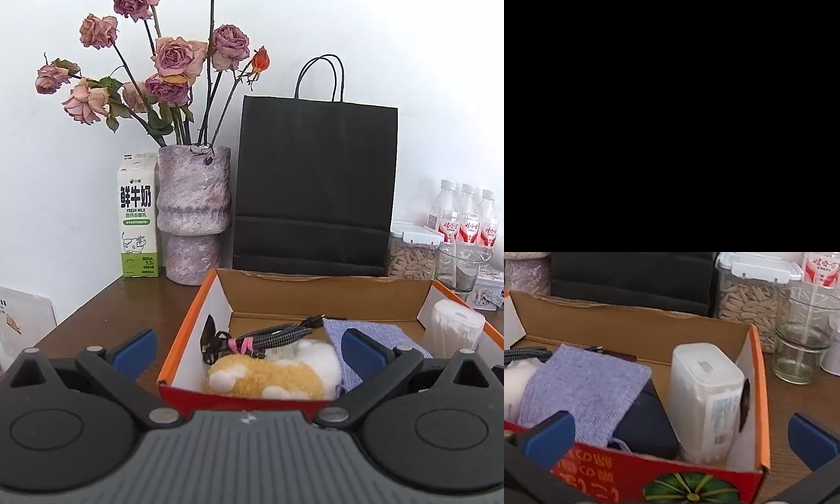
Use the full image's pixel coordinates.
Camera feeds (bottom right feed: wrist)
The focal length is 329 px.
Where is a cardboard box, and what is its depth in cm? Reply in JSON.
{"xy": [638, 335], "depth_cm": 39.9}
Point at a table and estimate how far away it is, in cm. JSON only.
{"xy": [836, 415], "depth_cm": 34.1}
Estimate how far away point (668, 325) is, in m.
0.388
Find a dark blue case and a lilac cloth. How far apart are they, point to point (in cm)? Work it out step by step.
Dark blue case: at (647, 424), depth ≈ 24.1 cm
Lilac cloth: at (590, 389), depth ≈ 26.4 cm
Offset in the image plane ≈ 5.5 cm
Depth offset = 26.4 − 24.1 = 2.3 cm
Distance = √(offset in the image plane² + depth offset²) = √(5.5² + 2.3²) = 6.0 cm
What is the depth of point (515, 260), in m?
0.497
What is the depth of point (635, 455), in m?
0.172
